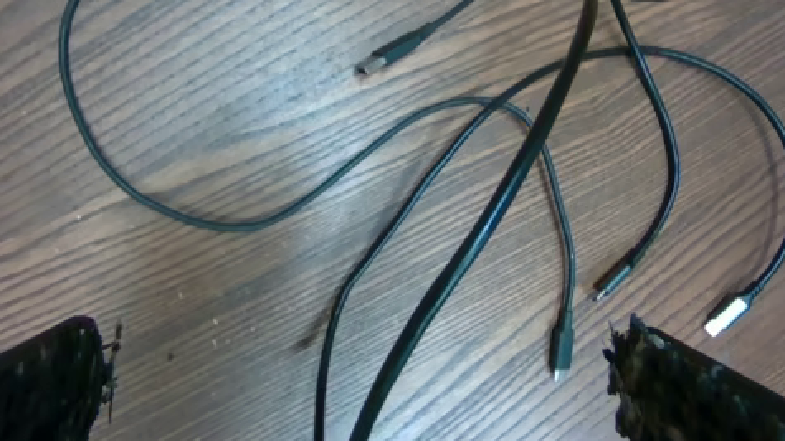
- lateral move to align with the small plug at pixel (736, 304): Right by 22.9 centimetres
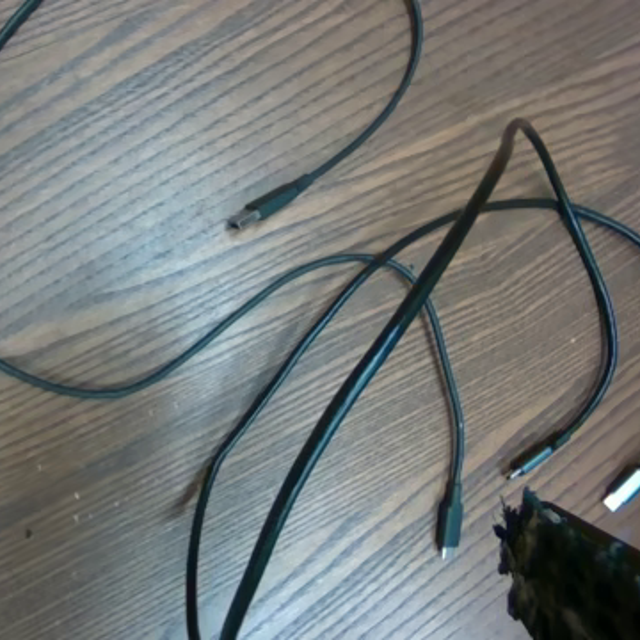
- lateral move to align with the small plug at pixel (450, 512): Right by 11.3 centimetres
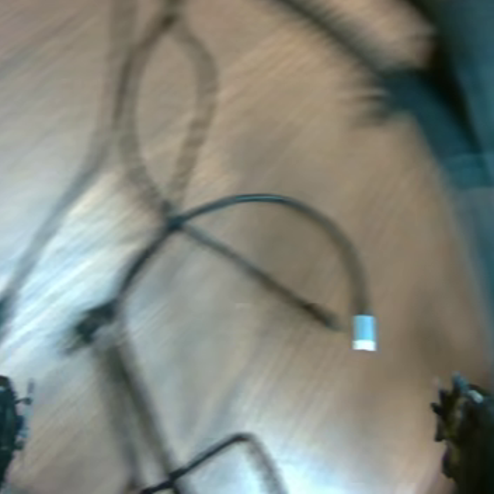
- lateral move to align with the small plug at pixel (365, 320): Right by 10.6 centimetres
